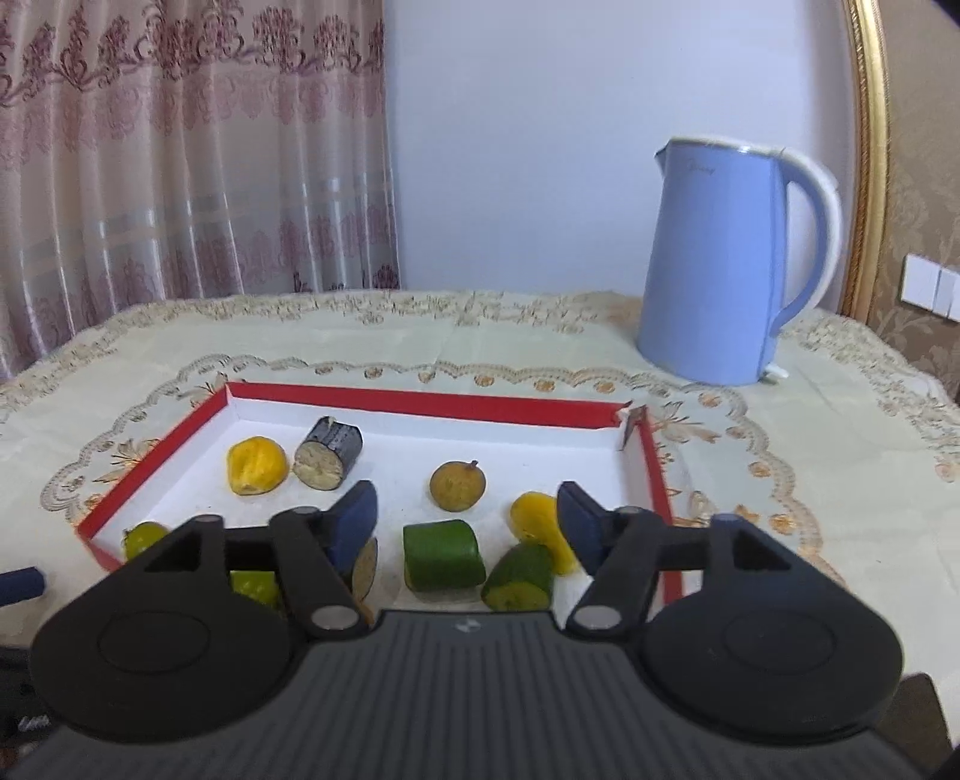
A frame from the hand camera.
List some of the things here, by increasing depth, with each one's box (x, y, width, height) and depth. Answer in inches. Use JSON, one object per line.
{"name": "green cucumber piece", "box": [481, 543, 73, 68], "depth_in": 7.0}
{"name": "green cucumber piece", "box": [403, 519, 83, 73], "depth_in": 7.0}
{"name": "yellow vegetable piece", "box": [509, 491, 70, 84], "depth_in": 8.5}
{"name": "round brown fruit", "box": [430, 461, 56, 51], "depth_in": 9.6}
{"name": "yellow vegetable piece", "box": [227, 436, 62, 60], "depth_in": 10.1}
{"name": "red and white box", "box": [77, 382, 594, 229], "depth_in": 12.0}
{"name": "blue electric kettle", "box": [637, 137, 205, 248], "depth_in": 14.4}

